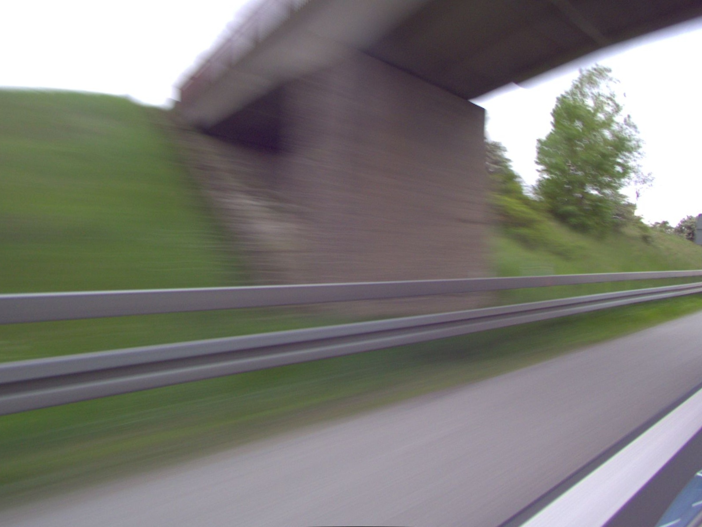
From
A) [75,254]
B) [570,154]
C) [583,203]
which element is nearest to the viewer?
[75,254]

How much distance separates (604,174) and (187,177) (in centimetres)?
2604

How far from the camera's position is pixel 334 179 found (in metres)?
7.98

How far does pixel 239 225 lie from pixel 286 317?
12.1 ft

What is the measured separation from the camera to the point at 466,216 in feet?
34.5

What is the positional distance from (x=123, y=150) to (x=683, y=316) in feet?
49.5

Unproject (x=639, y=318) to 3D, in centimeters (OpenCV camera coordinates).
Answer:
(684, 126, 1017)

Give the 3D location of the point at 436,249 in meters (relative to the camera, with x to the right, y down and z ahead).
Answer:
(1.95, -0.30, 9.90)

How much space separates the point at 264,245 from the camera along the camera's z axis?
1022cm

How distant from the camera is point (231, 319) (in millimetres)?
6776

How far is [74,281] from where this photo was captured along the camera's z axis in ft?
21.3

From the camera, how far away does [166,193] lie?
998 cm

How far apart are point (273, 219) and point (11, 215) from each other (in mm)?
5619

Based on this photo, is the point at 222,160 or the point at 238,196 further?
the point at 222,160

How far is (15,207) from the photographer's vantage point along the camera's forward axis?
763 cm

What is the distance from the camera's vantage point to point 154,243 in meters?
7.61

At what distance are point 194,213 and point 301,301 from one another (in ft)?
20.3

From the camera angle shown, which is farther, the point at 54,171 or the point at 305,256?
the point at 54,171

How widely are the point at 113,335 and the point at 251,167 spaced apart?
32.3ft

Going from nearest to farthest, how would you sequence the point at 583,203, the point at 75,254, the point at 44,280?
the point at 44,280 → the point at 75,254 → the point at 583,203

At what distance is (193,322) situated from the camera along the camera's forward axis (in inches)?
252

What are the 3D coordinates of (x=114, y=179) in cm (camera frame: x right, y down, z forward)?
(-515, -177, 960)

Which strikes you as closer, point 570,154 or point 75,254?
point 75,254
